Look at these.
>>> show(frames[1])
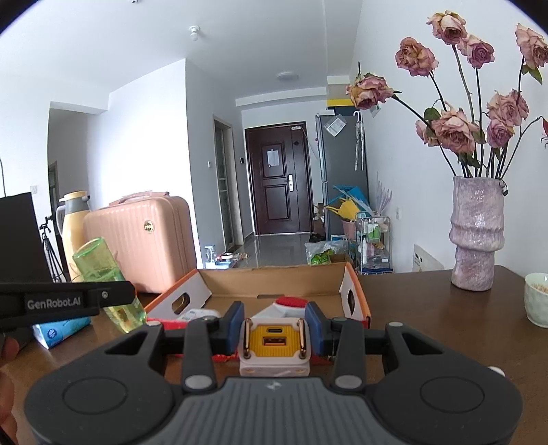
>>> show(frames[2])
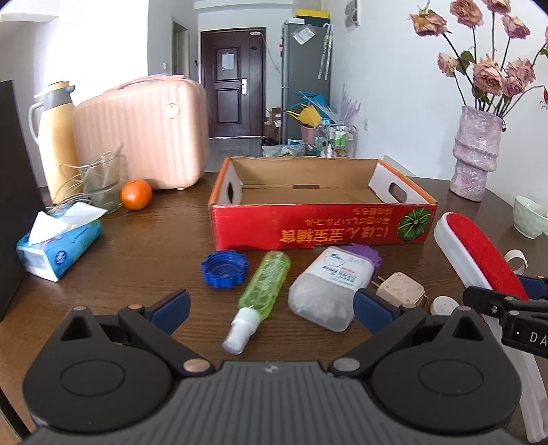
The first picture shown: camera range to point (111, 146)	9.0 feet
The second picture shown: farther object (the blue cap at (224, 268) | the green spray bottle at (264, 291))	the blue cap
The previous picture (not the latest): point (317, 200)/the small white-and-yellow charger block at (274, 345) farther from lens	point (317, 200)
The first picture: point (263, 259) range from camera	11.6 feet
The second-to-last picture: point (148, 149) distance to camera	8.7 feet
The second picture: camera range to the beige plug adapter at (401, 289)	0.8 feet
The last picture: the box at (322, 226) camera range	1.1 feet
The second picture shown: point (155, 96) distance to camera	1.3 feet
